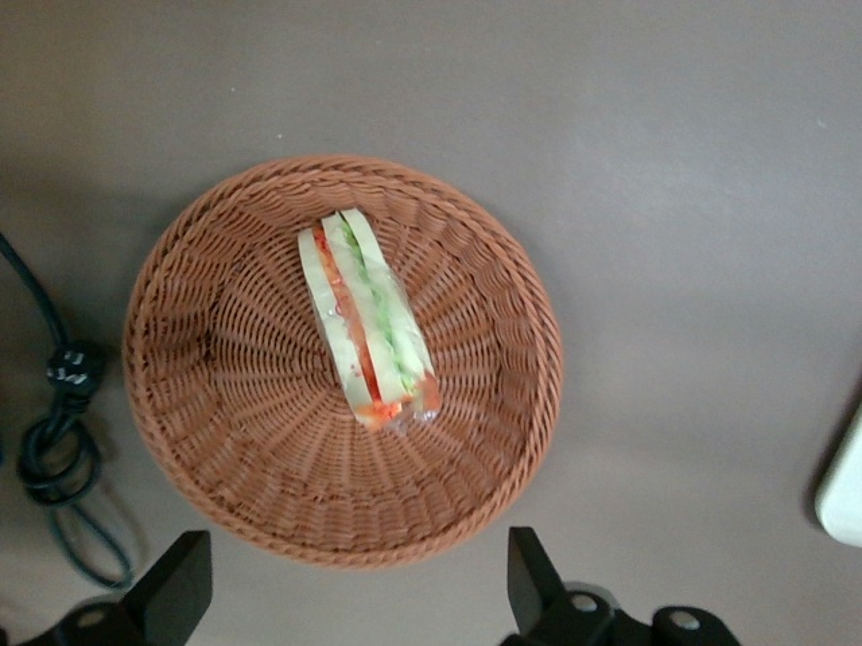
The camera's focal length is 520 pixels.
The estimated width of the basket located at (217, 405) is 0.29 m.
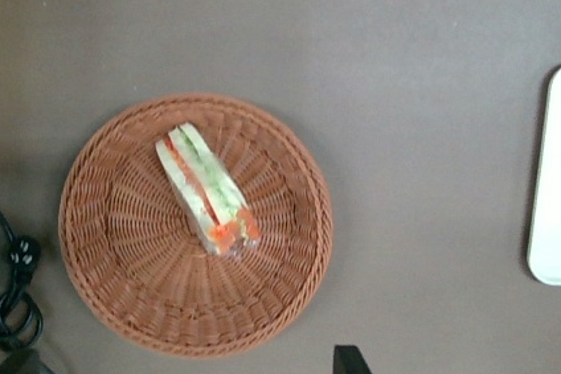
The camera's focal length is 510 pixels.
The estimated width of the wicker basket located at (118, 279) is 0.30 m.
